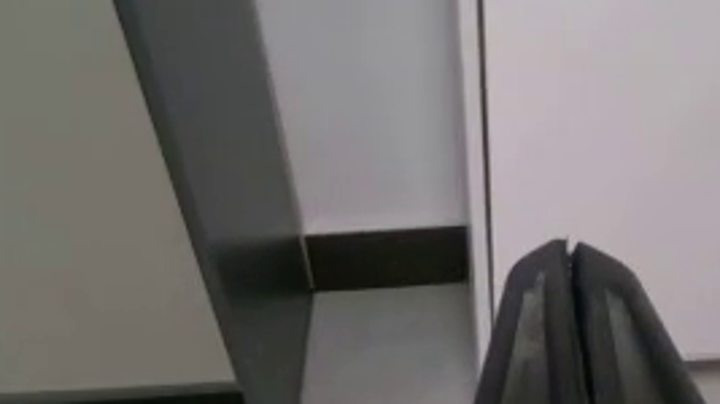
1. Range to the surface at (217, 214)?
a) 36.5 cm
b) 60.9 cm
b)
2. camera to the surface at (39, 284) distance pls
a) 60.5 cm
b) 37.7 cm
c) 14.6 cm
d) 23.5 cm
a)
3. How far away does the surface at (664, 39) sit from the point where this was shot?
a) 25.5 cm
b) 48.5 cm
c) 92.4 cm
b)
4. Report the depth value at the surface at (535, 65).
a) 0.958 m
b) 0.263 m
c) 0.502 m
c)
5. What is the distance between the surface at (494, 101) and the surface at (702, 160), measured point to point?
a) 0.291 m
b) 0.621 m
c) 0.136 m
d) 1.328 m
c)
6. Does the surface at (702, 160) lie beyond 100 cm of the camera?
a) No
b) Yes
a)
